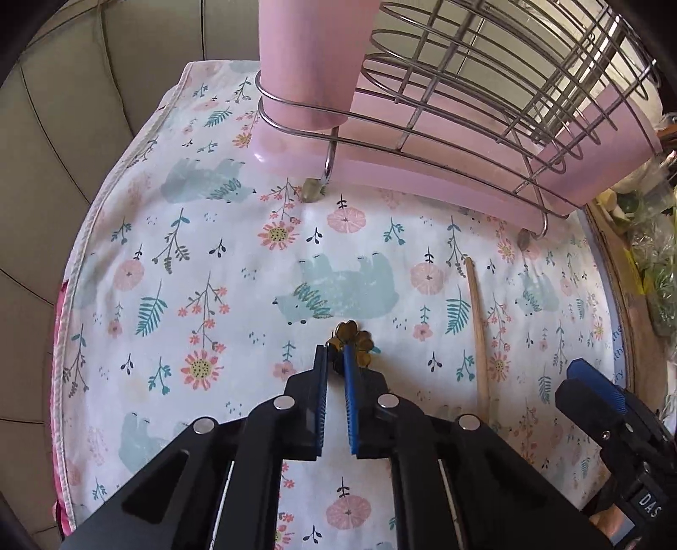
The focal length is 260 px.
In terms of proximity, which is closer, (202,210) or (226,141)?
(202,210)

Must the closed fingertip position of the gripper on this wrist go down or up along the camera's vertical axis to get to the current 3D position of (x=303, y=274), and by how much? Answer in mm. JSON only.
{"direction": "up", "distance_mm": 42}

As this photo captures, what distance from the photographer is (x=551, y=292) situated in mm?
171

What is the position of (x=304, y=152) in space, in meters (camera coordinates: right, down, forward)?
(-0.017, -0.074, 0.129)

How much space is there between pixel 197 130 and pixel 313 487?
0.842ft

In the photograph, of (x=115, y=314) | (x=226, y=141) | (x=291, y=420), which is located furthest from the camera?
(x=226, y=141)

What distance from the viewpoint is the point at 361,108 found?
143 mm

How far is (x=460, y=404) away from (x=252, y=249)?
0.483 ft

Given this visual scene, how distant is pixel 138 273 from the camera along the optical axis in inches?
4.68

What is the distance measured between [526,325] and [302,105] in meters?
0.20

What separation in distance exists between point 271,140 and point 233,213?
4.9 cm

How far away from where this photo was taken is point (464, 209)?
175 millimetres

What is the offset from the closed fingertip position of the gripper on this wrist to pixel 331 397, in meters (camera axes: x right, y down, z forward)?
(-0.002, 0.019, -0.012)

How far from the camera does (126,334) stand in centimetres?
10.7

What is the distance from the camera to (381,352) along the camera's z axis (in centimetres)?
13.0

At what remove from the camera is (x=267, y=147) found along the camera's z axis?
0.425 feet

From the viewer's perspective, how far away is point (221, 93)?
183 mm

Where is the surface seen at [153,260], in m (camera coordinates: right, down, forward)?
(-0.106, -0.016, 0.124)

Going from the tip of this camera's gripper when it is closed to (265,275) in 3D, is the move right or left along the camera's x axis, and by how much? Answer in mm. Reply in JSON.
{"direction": "left", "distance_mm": 37}

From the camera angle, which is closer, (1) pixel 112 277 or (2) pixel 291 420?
(2) pixel 291 420

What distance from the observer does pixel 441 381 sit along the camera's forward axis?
0.13 meters

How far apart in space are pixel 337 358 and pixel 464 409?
0.08m

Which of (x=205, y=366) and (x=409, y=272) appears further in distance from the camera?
(x=409, y=272)

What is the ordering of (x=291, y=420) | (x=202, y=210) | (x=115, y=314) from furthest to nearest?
(x=202, y=210)
(x=115, y=314)
(x=291, y=420)

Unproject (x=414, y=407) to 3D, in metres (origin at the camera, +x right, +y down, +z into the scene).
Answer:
(0.025, 0.038, 0.074)

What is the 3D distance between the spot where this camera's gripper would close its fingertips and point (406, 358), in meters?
0.04

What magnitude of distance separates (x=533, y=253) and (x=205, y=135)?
29.8 cm
